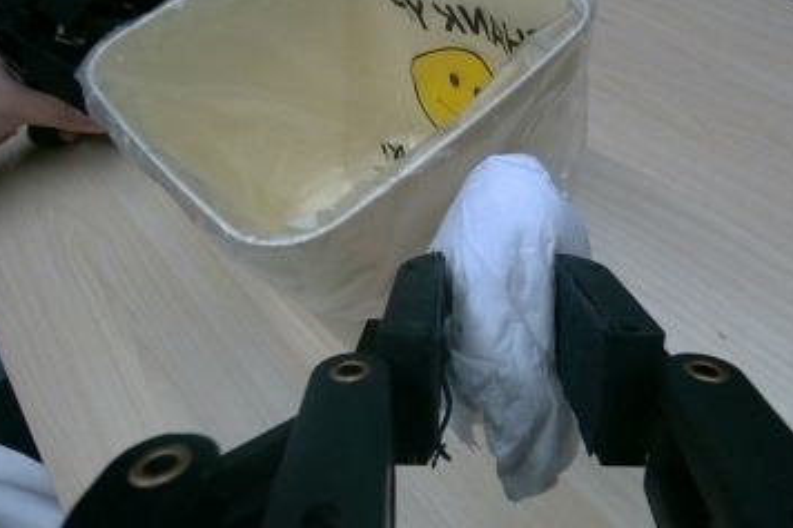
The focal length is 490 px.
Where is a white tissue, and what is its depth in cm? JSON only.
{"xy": [513, 223], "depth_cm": 10.3}
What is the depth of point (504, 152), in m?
0.171
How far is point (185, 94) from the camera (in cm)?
22.7
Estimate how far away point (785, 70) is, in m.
0.348
